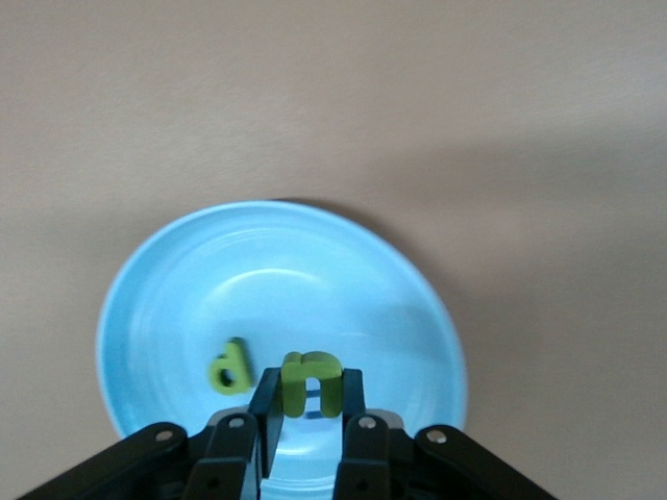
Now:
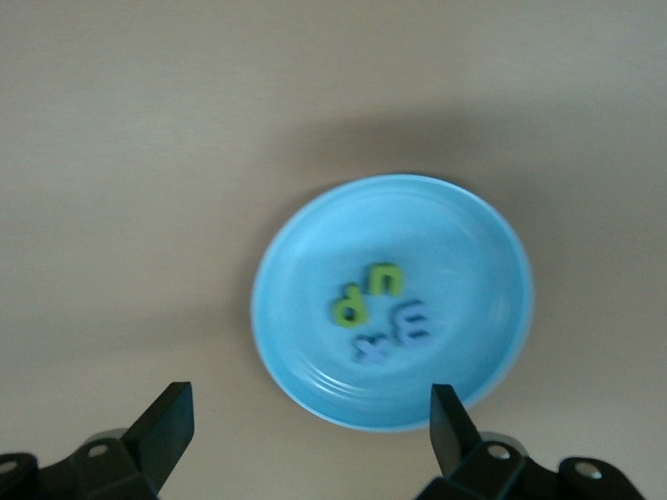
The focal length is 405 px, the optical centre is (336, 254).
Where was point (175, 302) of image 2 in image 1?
[41, 339]
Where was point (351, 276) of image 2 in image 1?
[233, 328]
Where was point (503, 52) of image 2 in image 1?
[427, 34]
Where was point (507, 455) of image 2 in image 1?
on the gripper
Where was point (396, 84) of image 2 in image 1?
[280, 83]
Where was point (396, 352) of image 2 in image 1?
[296, 433]
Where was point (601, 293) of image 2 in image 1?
[600, 387]
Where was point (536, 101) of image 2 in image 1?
[479, 102]
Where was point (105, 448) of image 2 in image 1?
on the gripper
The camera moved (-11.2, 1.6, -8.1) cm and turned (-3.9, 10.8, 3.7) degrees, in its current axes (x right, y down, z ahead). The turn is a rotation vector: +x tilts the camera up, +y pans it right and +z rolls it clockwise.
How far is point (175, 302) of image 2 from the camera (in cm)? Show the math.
Same point in image 1: (41, 339)
Lens distortion: small
With the camera's turn undone = (41, 339) rotated by (3.9, -10.8, -3.7) degrees = (-83, 348)
Disparity in x = -83 - 175 = -258 px
Pixels from centre = -83 - 336 = -419 px
Depth = (focal length * move right - pixels from centre * move ahead) / disparity = (405 * (-11.2) - (-419) * (-8.1)) / (-258) = (-4536 - 3393.9) / (-258) = -7929.9 / (-258) = 30.7 cm
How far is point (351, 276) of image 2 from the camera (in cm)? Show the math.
Same point in image 1: (233, 328)
Lens distortion: small
With the camera's turn undone = (233, 328) rotated by (3.9, -10.8, -3.7) degrees = (153, 313)
Disparity in x = 153 - 351 = -198 px
Pixels from centre = 153 - 336 = -183 px
Depth = (focal length * move right - pixels from centre * move ahead) / disparity = (405 * (-11.2) - (-183) * (-8.1)) / (-198) = (-4536 - 1482.3) / (-198) = -6018.3 / (-198) = 30.4 cm
